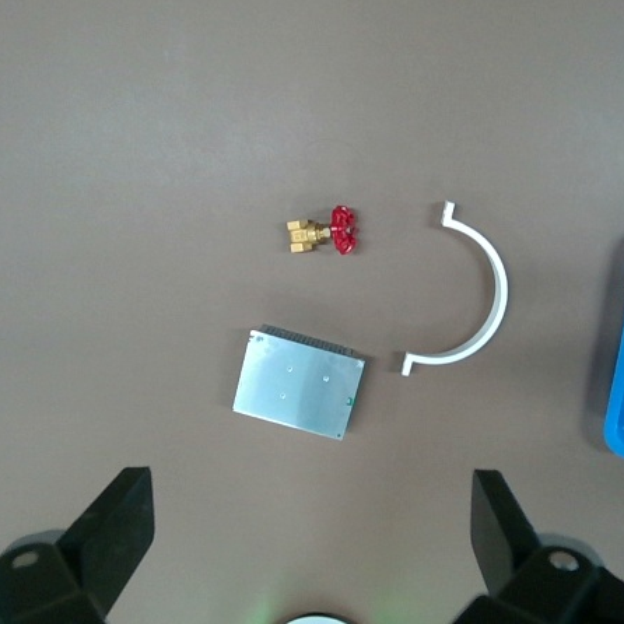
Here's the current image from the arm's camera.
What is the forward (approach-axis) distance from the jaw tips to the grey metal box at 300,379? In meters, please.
around 0.436 m
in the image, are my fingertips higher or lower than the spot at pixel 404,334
lower
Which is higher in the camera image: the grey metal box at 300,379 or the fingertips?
the grey metal box at 300,379
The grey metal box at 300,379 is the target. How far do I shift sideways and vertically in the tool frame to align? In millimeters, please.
left: 41 mm / down: 72 mm
